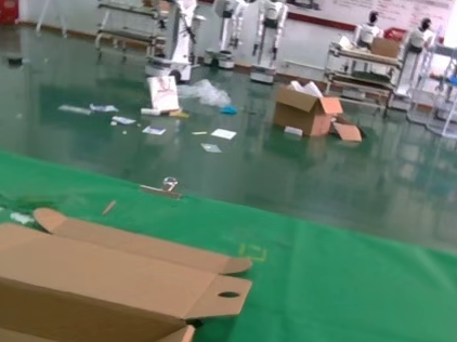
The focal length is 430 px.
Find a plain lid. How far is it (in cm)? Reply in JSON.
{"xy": [54, 222], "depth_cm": 57.9}
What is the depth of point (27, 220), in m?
0.578
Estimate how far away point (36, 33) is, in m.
6.280
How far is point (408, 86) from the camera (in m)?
5.665
